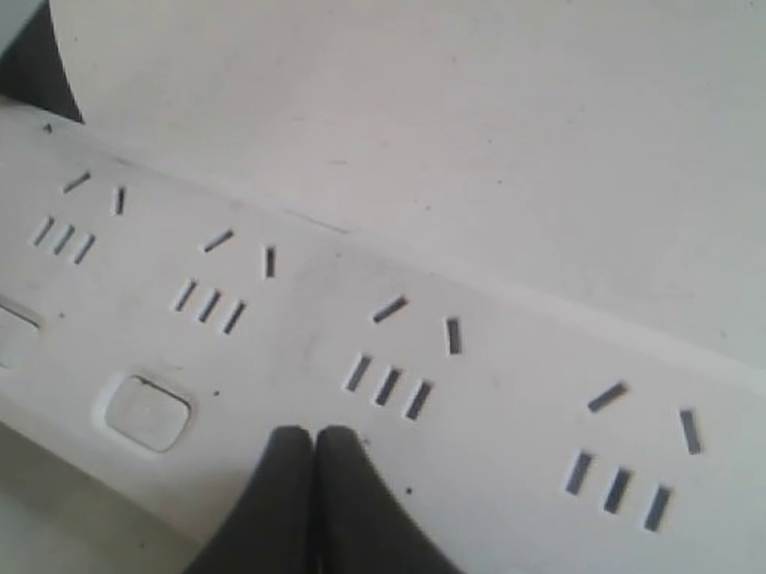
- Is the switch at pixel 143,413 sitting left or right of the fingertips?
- Left
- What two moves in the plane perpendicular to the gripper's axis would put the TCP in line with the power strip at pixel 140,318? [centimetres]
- Left 2.9 centimetres, then up 2.3 centimetres
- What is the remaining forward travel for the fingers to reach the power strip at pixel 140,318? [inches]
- About 1.1 inches
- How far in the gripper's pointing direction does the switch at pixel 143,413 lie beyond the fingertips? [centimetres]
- About 1.5 centimetres
